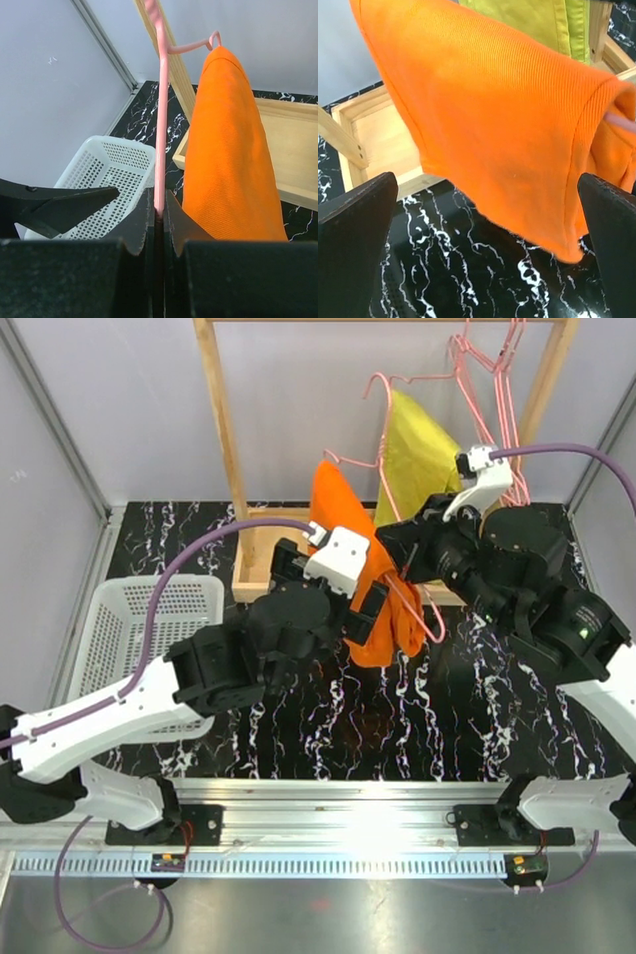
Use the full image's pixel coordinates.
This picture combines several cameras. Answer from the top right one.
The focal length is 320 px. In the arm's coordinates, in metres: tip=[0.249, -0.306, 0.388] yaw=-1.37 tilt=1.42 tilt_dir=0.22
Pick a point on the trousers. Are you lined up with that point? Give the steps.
Trousers: at (493, 115)
Spot straight below the gripper: (528, 286)
Offset right in the picture ≈ -0.001 m
Offset up in the picture ≈ 0.052 m
Picture right, in the arm's axes = (cos(yaw), sin(yaw)) = (cos(-1.37), sin(-1.37)) = (0.199, -0.980)
Picture up, in the arm's axes = (-sin(yaw), cos(yaw)) = (0.980, 0.199)
Move = offset right · picture right + offset up · picture up = -0.001 · (0.199, -0.980) + 0.052 · (0.980, 0.199) = (0.051, 0.011) m
Goal = tip + move = (0.249, -0.306) + (0.051, 0.011) = (0.300, -0.295) m
Distance to move = √(0.051² + 0.011²) = 0.052 m
Lined up (within 0.02 m)? 0.052 ≥ 0.02, so no
